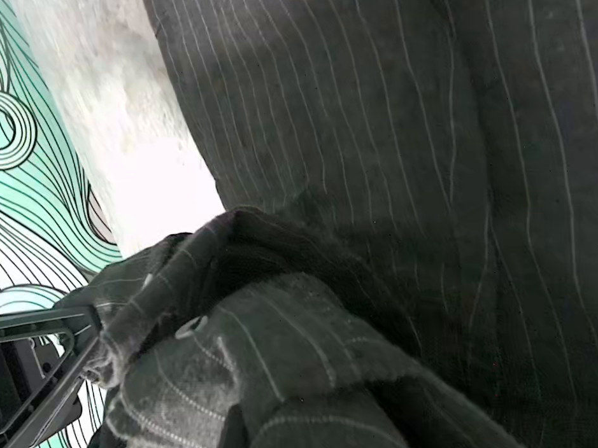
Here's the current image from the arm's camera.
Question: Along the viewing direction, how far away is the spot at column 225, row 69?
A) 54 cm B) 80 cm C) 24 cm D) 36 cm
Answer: C) 24 cm

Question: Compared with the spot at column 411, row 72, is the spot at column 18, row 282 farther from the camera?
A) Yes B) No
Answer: A) Yes

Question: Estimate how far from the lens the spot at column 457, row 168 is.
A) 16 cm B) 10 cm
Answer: A) 16 cm

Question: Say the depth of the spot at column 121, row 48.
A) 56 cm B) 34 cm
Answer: B) 34 cm

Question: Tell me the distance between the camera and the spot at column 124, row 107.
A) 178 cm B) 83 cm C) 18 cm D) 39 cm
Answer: D) 39 cm

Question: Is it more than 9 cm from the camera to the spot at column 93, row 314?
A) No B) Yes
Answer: B) Yes

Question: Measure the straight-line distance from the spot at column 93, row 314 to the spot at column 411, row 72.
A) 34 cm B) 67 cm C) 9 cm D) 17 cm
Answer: D) 17 cm

